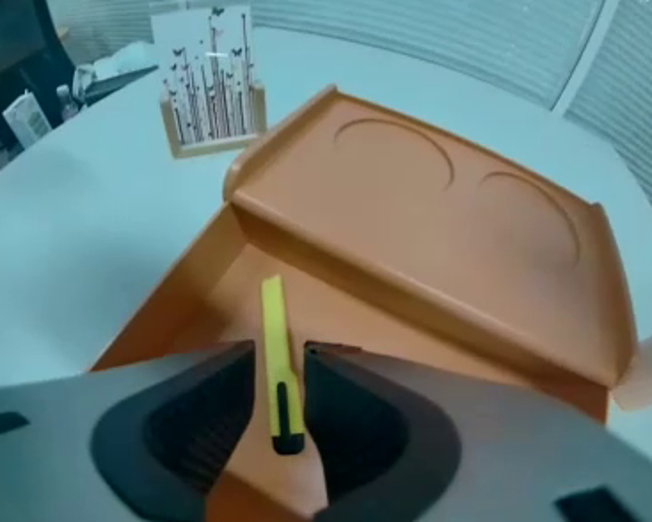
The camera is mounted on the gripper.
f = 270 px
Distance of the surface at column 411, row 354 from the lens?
0.171 m from the camera.

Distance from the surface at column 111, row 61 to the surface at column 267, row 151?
It comes to 1.154 m.

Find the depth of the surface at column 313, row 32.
Looks like 0.567 m.

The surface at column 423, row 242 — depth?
That's 0.140 m.

